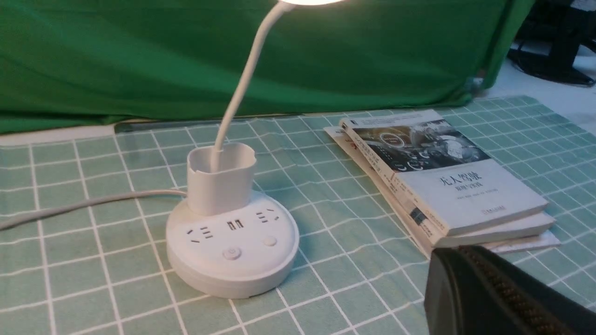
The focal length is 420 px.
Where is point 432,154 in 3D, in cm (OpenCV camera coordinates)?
(19.3, -2.6, 61.4)

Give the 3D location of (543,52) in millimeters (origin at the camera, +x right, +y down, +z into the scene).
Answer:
(713, -352, 1238)

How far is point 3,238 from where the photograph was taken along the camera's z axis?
399 mm

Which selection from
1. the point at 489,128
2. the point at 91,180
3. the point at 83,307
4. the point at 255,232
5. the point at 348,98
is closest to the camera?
the point at 83,307

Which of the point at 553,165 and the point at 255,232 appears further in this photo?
the point at 553,165

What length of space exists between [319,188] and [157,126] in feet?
0.799

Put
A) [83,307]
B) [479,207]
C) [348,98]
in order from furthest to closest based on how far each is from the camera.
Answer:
[348,98] > [479,207] > [83,307]

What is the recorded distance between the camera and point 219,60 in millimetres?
602

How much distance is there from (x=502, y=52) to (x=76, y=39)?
2.434 feet

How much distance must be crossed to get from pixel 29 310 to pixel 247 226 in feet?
0.650

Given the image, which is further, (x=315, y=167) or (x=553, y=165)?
(x=553, y=165)

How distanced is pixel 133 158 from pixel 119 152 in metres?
0.021

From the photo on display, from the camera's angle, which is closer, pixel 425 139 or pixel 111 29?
pixel 111 29

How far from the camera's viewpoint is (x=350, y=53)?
2.234ft

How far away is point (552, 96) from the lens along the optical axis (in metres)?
1.032

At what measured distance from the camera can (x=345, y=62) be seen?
0.687 metres

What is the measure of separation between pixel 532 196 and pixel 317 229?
0.310 meters

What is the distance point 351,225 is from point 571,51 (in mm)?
1009

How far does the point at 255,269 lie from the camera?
0.393 m

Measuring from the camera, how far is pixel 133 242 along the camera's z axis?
426mm

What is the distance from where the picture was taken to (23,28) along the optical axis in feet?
1.560

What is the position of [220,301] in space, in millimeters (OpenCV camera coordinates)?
(-74, 120, 392)

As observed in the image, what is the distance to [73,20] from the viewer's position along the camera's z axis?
1.617ft
